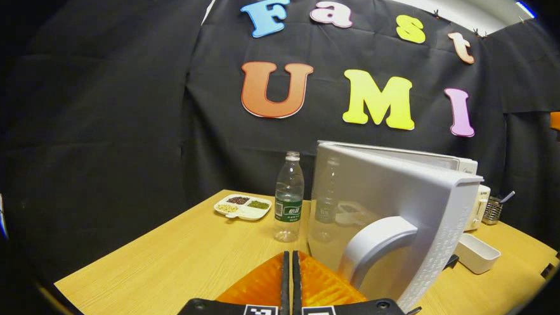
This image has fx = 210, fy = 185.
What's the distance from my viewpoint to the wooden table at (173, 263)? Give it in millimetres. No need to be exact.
about 274 millimetres
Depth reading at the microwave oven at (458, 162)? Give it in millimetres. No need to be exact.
about 325 millimetres
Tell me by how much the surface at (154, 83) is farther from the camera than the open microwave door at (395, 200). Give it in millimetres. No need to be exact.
about 524 millimetres
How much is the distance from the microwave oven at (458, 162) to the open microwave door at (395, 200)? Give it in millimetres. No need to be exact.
about 373 millimetres
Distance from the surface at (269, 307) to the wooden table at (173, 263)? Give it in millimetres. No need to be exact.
about 314 millimetres
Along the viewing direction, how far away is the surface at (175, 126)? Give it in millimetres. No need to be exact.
about 780 millimetres
